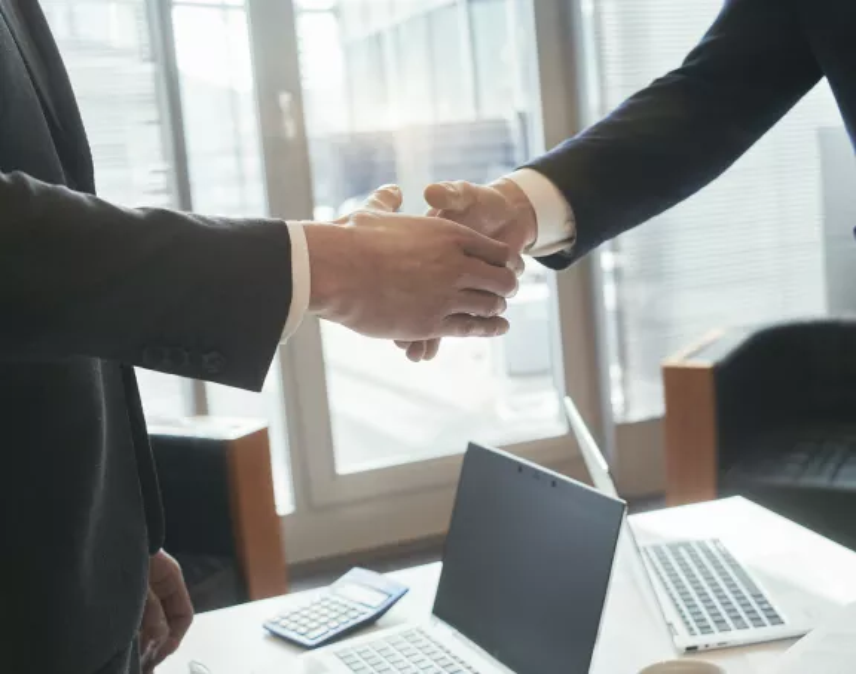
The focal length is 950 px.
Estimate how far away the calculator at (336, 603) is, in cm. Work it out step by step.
Edge pixels: (263, 627), (408, 588)
Physical size ≈ 19.9 cm
Apparent size = √((408 − 263)² + (627 − 588)²) = 150 px
Distance = focal length × physical size / apparent size = 950 × 19.9 / 150 = 126.0 cm
